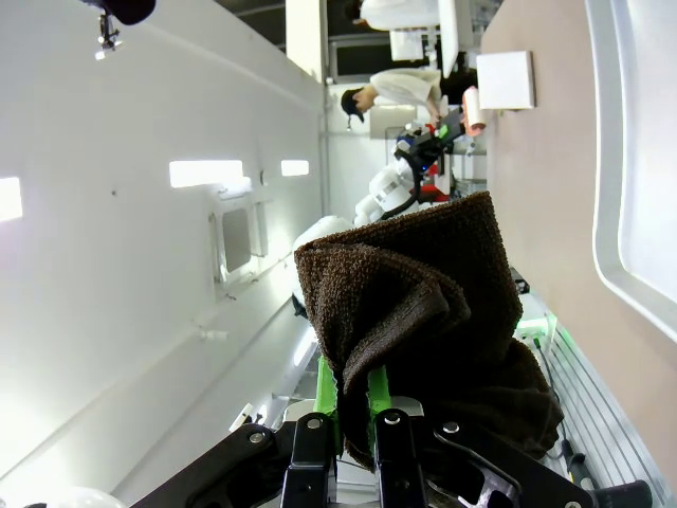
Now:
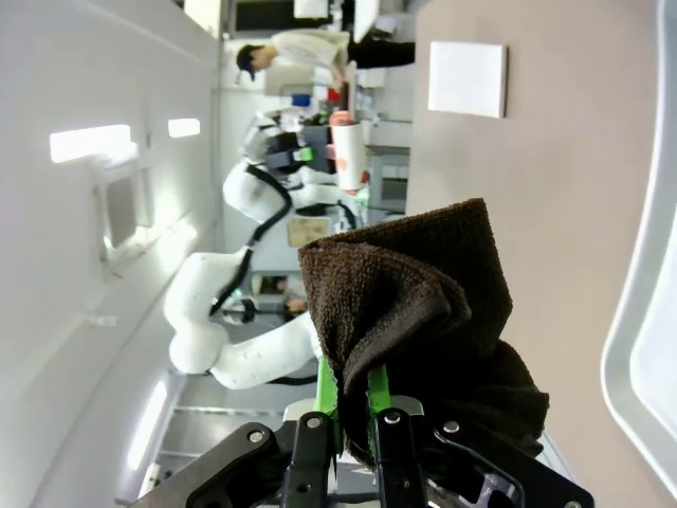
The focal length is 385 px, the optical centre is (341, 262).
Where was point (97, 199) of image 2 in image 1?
[213, 225]
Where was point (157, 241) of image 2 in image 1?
[269, 271]
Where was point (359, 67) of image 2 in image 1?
[450, 101]
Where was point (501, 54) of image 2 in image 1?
[526, 57]
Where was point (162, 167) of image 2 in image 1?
[275, 204]
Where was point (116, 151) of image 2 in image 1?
[231, 183]
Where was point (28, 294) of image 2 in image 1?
[144, 301]
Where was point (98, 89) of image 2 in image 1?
[213, 127]
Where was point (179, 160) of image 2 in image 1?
[290, 197]
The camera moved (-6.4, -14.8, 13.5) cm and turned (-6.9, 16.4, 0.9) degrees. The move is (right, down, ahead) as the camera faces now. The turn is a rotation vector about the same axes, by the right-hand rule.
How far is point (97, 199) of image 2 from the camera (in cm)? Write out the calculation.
Match in image 1: (213, 225)
Lens distortion: too large to triangulate
Estimated depth ≈ 235.7 cm
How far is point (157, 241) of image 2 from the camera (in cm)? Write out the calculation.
Match in image 1: (269, 271)
Lens distortion: too large to triangulate
Estimated depth ≈ 344.1 cm
